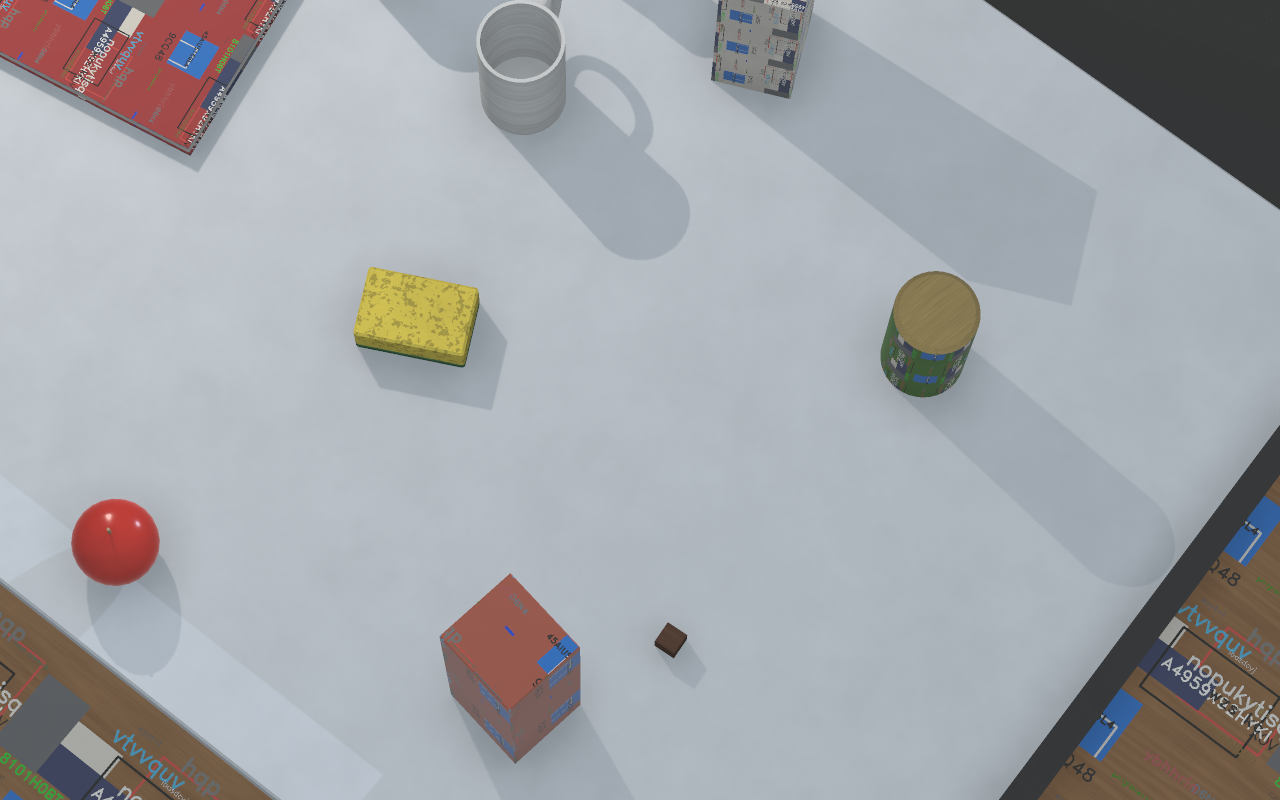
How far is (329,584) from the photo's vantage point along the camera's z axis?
252.5 cm

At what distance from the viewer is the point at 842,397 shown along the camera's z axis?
257.3 centimetres

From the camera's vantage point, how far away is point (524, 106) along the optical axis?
257.3cm

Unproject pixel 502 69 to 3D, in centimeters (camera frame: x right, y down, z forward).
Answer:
(-11.1, -26.7, 264.3)

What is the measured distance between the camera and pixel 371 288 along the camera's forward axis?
2.56m

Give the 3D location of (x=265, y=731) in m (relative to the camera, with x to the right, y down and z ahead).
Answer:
(-0.285, 0.252, 2.491)

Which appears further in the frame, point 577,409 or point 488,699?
point 577,409

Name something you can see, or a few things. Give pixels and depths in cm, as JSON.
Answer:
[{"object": "block", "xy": [670, 640], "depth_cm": 249.8}, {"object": "box", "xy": [512, 668], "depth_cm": 229.6}]

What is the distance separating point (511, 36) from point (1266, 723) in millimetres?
1053

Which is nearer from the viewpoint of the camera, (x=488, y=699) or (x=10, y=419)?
(x=488, y=699)

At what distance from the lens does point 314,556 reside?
8.302ft

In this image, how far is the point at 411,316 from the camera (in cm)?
255.2

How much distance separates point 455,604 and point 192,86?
1.550 feet

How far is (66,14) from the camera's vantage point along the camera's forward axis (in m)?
2.64

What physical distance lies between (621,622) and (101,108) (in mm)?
593

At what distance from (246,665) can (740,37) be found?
61.7cm

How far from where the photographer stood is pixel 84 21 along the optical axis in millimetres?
2636
